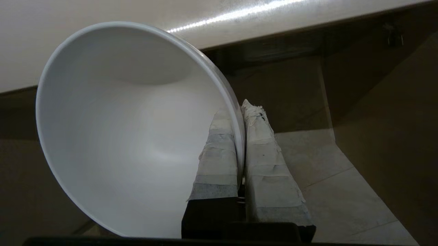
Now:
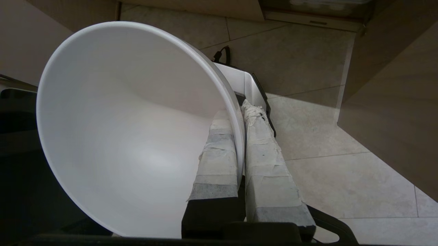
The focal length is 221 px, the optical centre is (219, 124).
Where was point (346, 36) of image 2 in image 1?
[312, 64]
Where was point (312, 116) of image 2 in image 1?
[311, 141]
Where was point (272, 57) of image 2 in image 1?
[255, 102]
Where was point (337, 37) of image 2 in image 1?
[305, 67]
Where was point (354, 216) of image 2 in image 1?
[388, 221]
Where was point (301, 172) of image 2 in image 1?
[321, 194]
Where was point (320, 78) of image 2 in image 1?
[305, 107]
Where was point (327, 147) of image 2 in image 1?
[335, 165]
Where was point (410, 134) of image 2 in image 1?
[392, 184]
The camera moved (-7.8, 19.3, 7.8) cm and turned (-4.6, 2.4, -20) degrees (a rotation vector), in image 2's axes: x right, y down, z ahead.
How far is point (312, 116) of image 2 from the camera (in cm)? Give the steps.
Match in image 1: (311, 141)
Lens distortion: small
Without the rotation = (311, 141) rotated by (4.6, -2.4, 20) degrees = (292, 152)
Parallax in y = 152 - 116 = 36 px
Pixels from centre = 152 - 124 = 28 px
Depth = (focal length * move down - pixels from centre * move ahead) / parallax = (221 * 19.3 - 28 * 7.8) / 36 = (4265.3 - 218.4) / 36 = 4046.9 / 36 = 112.4 cm
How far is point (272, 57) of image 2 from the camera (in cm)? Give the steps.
Match in image 1: (255, 102)
Lens distortion: small
Without the rotation = (255, 102) rotated by (4.6, -2.4, 20) degrees = (254, 97)
Parallax in y = 97 - 57 = 40 px
Pixels from centre = 97 - 124 = -27 px
Depth = (focal length * move down - pixels from centre * move ahead) / parallax = (221 * 19.3 - (-27) * 7.8) / 40 = (4265.3 - (-210.6)) / 40 = 4475.9 / 40 = 111.9 cm
